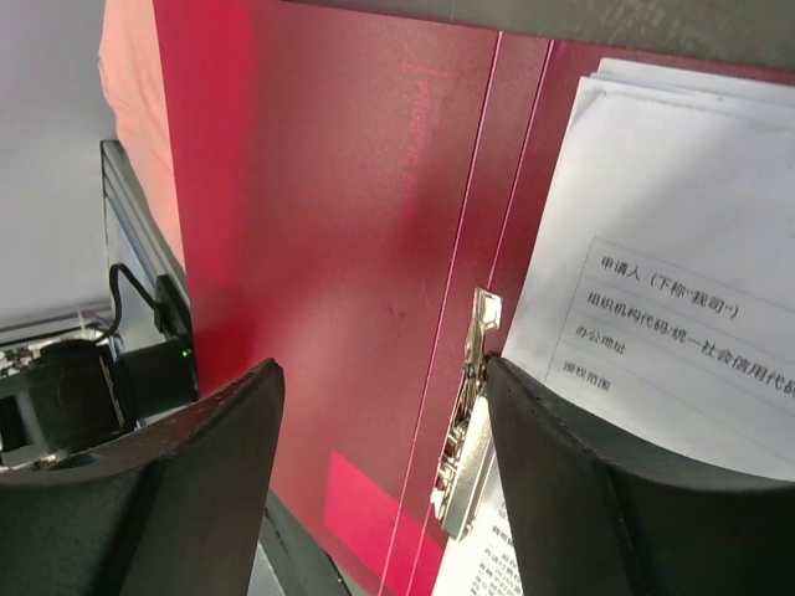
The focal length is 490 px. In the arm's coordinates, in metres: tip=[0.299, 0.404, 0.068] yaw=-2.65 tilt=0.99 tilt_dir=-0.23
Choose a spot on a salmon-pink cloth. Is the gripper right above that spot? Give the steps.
Salmon-pink cloth: at (131, 71)
Spot straight below the gripper: (467, 339)
Gap right in the picture ~ -0.328 m
Gap up in the picture ~ 0.123 m
Picture right, in the arm's axes = (cos(yaw), sin(yaw)) = (cos(-2.65), sin(-2.65)) = (-0.882, -0.472)
Picture up, in the arm's axes = (-sin(yaw), cos(yaw)) = (0.472, -0.882)
Move = gap right * picture right + gap up * picture up = -0.328 * (-0.882, -0.472) + 0.123 * (0.472, -0.882) = (0.347, 0.046) m
Goal = tip + move = (0.299, 0.404) + (0.347, 0.046) = (0.646, 0.450) m
Length of the move = sqrt(0.347**2 + 0.046**2) = 0.350 m
Lined up (within 0.02 m)? 0.350 >= 0.02, so no
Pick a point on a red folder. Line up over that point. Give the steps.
Red folder: at (365, 158)
Spot straight below the gripper: (467, 339)
Gap right in the picture ~ -0.064 m
Gap up in the picture ~ 0.061 m
Picture right, in the arm's axes = (cos(yaw), sin(yaw)) = (cos(-2.65), sin(-2.65)) = (-0.882, -0.472)
Picture up, in the arm's axes = (-sin(yaw), cos(yaw)) = (0.472, -0.882)
Move = gap right * picture right + gap up * picture up = -0.064 * (-0.882, -0.472) + 0.061 * (0.472, -0.882) = (0.085, -0.024) m
Goal = tip + move = (0.299, 0.404) + (0.085, -0.024) = (0.384, 0.380) m
Length of the move = sqrt(0.085**2 + (-0.024)**2) = 0.088 m
Lined up before the move (within 0.02 m)? 0.088 >= 0.02, so no
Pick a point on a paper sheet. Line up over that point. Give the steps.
Paper sheet: at (655, 317)
Spot straight below the gripper: (467, 339)
Gap right in the picture ~ 0.058 m
Gap up in the picture ~ 0.021 m
Picture right, in the arm's axes = (cos(yaw), sin(yaw)) = (cos(-2.65), sin(-2.65)) = (-0.882, -0.472)
Picture up, in the arm's axes = (-sin(yaw), cos(yaw)) = (0.472, -0.882)
Move = gap right * picture right + gap up * picture up = 0.058 * (-0.882, -0.472) + 0.021 * (0.472, -0.882) = (-0.041, -0.046) m
Goal = tip + move = (0.299, 0.404) + (-0.041, -0.046) = (0.258, 0.358) m
Length of the move = sqrt((-0.041)**2 + (-0.046)**2) = 0.062 m
Lined up before the move (within 0.02 m)? 0.062 >= 0.02, so no
